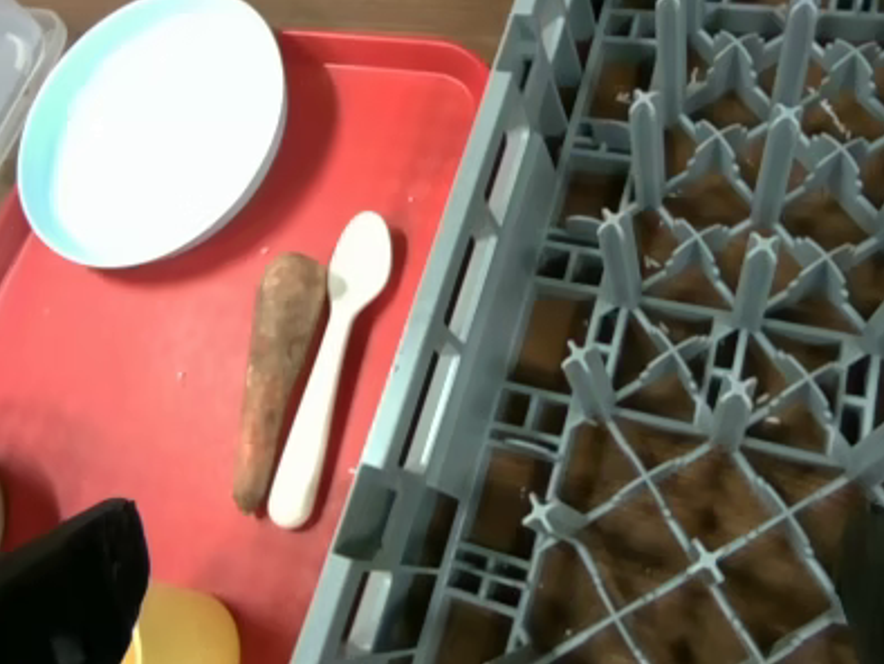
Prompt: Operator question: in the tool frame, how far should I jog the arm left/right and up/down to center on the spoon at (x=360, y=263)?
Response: Left by 6.9 centimeters; down by 8.0 centimeters.

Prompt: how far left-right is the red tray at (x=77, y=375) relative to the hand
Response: Left by 23.1 centimeters.

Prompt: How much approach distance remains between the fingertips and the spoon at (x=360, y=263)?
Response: 27.0 centimeters.

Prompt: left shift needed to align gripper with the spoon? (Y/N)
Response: Y.

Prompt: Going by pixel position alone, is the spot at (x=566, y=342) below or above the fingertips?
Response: Above.

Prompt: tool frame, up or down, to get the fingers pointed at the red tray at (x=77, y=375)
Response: Down.

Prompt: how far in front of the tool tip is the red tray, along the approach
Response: 26.7 centimeters.

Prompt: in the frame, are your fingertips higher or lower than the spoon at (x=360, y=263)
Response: Lower.

